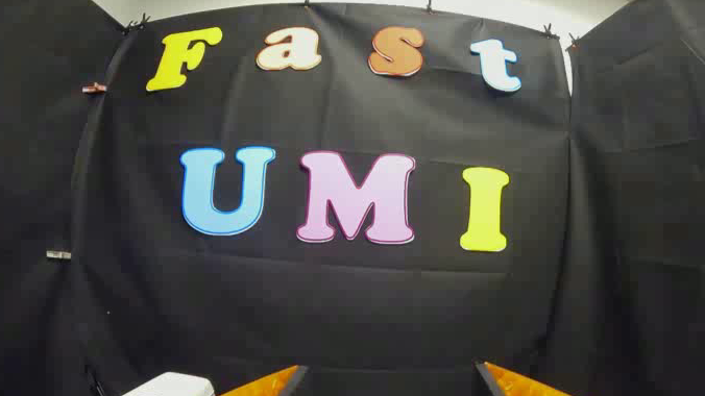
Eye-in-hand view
Q1. What's the distance from my viewpoint to point x=663, y=165?
A1. About 624 mm from the camera.

Q2. Of point x=608, y=125 and point x=471, y=43, is the latter farther from the camera? Yes or no?
A2. yes

Q3. I want to know how far point x=663, y=165 is from point x=575, y=379.
A3. Looks like 804 mm.

Q4. I'd like to know which is nearer the camera: point x=575, y=379 or point x=640, y=315.
A4. Point x=640, y=315 sits closer.

Q5. Work out how far point x=397, y=180 is from the camera's viewpoint.
A5. It's roughly 1070 mm from the lens.

